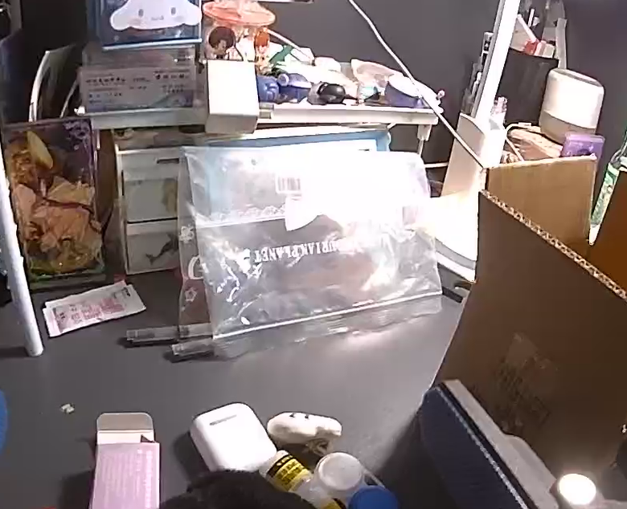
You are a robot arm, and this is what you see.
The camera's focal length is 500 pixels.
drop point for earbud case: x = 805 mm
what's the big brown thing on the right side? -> an open cardboard box
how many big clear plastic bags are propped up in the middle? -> There is one.
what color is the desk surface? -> dark grey
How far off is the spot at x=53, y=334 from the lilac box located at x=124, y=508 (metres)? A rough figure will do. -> Roughly 0.19 m.
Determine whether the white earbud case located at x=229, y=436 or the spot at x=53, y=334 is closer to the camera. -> The white earbud case located at x=229, y=436.
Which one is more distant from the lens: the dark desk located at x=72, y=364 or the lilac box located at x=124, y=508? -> The dark desk.
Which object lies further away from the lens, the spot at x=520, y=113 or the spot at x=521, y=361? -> The spot at x=520, y=113.
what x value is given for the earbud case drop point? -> The x value is 805 mm.
